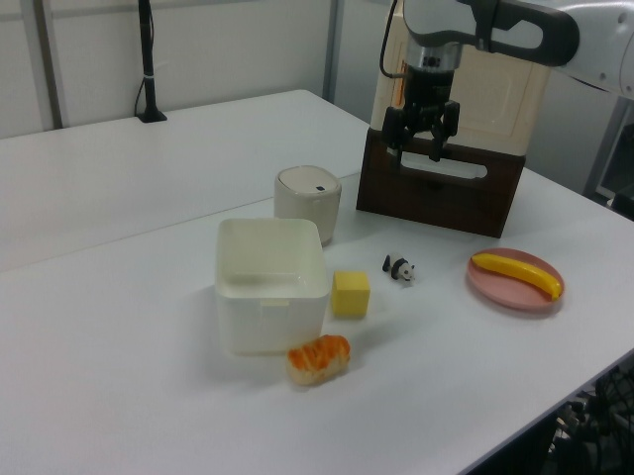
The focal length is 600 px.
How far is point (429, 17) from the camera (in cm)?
77.9
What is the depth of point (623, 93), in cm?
67.2
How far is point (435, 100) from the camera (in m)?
0.959
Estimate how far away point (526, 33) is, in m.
0.694
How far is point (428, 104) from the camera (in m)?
0.962
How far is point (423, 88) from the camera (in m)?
0.952
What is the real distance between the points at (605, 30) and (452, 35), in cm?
18.6
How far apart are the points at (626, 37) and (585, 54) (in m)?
0.044
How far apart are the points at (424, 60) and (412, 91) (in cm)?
5.5
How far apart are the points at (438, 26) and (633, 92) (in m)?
0.251
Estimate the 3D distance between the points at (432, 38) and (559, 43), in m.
0.176
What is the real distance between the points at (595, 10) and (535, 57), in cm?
7.6
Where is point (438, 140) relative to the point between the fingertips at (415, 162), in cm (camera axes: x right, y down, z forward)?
4.0, -4.0, 0.3
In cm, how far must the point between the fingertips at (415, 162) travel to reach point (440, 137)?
6.1
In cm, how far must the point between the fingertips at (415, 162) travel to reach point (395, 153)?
6.1
